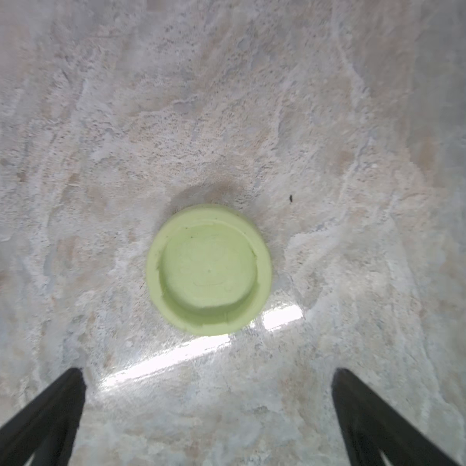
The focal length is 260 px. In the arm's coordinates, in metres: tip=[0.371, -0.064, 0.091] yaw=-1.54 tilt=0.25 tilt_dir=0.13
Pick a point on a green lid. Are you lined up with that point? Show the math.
Green lid: pixel (208, 272)
Spot straight below the gripper: (216, 286)
Error right in the image ≈ -0.006 m
Error up in the image ≈ 0.008 m
Image right, in the arm's axes = (cos(yaw), sin(yaw)) = (cos(-1.54), sin(-1.54)) = (0.031, -1.000)
Image up, in the arm's axes = (-sin(yaw), cos(yaw)) = (1.000, 0.031)
Move = error right · image right + error up · image up = -0.006 · (0.031, -1.000) + 0.008 · (1.000, 0.031) = (0.008, 0.006) m
Target = tip + move = (0.371, -0.064) + (0.008, 0.006) = (0.379, -0.058) m
Length of the move = √(0.008² + 0.006²) = 0.010 m
Lined up (within 0.02 m)? 0.010 < 0.02, so yes
